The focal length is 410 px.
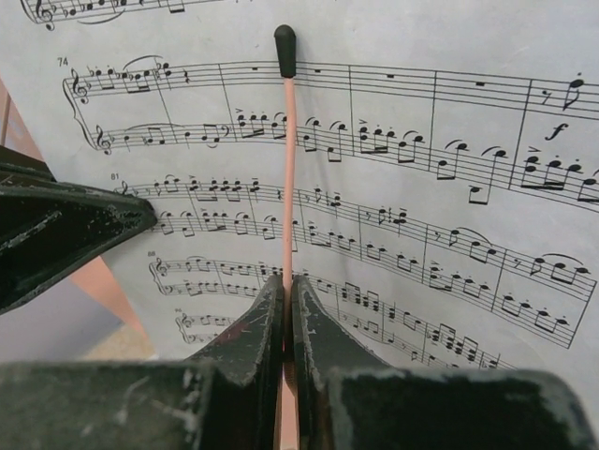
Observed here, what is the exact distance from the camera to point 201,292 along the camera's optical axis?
0.20 m

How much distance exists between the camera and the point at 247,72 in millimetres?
124

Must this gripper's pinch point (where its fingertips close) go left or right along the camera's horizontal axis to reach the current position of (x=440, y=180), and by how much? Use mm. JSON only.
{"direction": "right", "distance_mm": 43}

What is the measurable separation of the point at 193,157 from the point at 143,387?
0.13 meters

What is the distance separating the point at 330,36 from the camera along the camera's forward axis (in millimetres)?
107

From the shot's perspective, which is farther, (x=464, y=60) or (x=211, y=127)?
(x=211, y=127)

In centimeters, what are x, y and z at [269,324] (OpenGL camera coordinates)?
(-0.7, -2.4, -9.6)

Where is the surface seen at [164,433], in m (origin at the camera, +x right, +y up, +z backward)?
(-0.010, -0.016, -0.030)

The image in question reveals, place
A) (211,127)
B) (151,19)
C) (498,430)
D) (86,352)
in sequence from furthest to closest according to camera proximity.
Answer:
(86,352), (211,127), (151,19), (498,430)

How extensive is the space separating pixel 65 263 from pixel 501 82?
0.17 m

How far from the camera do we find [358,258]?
149 millimetres

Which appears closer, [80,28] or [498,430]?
[498,430]

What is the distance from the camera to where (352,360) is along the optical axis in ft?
0.25

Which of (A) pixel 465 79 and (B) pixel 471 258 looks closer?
(A) pixel 465 79

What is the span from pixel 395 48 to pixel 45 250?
0.16 metres

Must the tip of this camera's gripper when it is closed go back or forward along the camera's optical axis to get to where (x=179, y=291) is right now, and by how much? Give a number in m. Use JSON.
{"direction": "forward", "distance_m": 0.051}

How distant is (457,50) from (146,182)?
0.12 m

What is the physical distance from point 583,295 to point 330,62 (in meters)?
0.09

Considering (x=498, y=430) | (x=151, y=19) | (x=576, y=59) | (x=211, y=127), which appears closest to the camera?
(x=498, y=430)

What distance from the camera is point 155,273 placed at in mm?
195

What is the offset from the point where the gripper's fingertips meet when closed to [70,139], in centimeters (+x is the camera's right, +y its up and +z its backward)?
(-8.3, 5.4, -0.4)

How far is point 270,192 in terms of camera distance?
0.15m

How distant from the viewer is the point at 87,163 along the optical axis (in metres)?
0.16

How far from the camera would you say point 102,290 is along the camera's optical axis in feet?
1.00

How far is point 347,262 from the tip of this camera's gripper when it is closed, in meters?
0.02

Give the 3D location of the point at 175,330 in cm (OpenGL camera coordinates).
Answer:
(-6.7, -5.7, -21.7)

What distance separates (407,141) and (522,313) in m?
0.06
